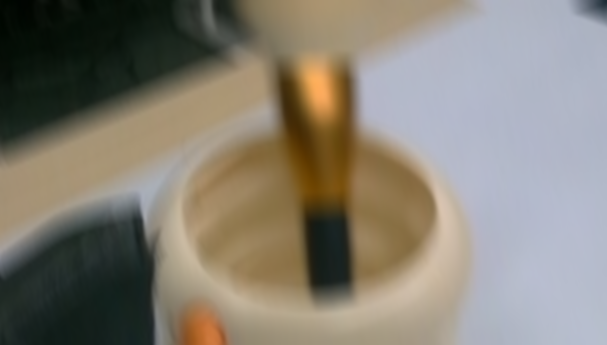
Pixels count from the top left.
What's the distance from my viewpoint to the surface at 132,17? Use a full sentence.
The picture puts the surface at 132,17 at a depth of 200.2 cm.
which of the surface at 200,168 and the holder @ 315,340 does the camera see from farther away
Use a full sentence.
Of the surface at 200,168 and the holder @ 315,340, the one sitting further away is the surface at 200,168.
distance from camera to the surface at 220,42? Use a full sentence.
The estimated depth of the surface at 220,42 from the camera is 182.3 cm.
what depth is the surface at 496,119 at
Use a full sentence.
From where the picture was taken, the surface at 496,119 is about 39.2 cm away.
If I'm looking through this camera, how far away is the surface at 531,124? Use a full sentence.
Measured from the camera, the surface at 531,124 is 38.8 cm away.
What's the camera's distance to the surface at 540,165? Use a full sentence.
The camera is separated from the surface at 540,165 by 35.4 cm.
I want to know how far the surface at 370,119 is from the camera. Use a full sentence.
The surface at 370,119 sits 39.5 cm from the camera.
